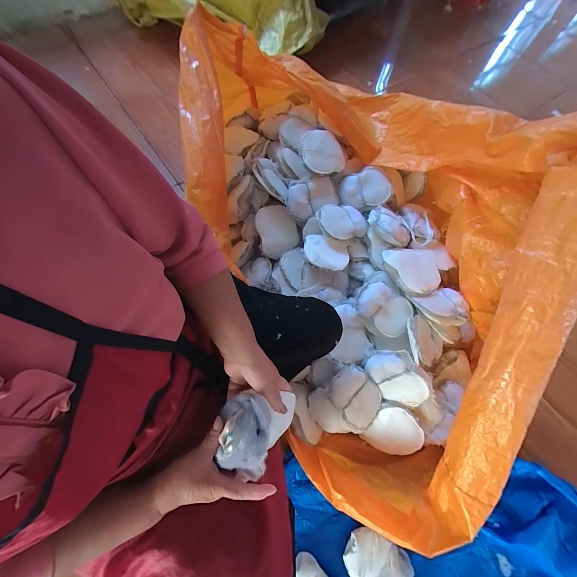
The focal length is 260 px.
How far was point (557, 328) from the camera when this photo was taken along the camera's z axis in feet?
1.39

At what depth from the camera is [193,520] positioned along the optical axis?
0.37m

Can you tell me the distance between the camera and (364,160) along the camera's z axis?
0.97 m

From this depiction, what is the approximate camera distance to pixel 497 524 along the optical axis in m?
0.71

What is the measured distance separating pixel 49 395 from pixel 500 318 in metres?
0.62

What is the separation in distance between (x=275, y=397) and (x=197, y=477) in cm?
14.3

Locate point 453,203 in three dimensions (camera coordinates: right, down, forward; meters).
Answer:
(0.427, -0.219, 0.666)

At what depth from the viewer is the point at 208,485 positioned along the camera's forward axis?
1.130ft

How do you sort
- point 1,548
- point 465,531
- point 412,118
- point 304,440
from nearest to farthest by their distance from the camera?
point 1,548 < point 465,531 < point 304,440 < point 412,118

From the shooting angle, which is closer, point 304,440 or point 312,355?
point 312,355

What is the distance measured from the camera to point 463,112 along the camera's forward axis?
66.8 cm

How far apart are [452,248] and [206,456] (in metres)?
0.85

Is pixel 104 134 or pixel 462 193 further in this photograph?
pixel 462 193

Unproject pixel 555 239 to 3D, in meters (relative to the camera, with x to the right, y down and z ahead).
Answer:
(0.432, -0.080, 0.418)

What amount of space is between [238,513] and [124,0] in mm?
1974

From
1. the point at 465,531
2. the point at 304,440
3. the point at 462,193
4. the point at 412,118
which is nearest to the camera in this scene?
the point at 465,531

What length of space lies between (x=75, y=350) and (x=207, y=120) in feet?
2.26

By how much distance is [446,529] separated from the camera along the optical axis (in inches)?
21.74

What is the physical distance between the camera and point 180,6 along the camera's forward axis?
3.528 ft

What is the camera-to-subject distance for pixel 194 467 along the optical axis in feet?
1.16

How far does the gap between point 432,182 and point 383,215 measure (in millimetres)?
283

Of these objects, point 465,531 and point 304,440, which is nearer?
point 465,531

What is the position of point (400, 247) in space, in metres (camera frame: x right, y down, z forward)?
(0.355, -0.130, 0.818)
